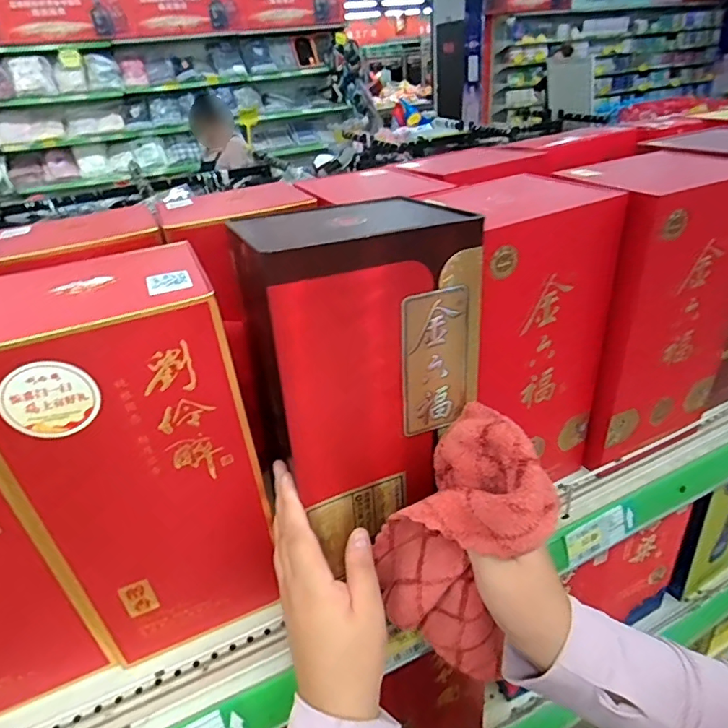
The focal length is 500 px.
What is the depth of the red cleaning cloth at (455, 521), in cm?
37.8
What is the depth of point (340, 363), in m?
0.334
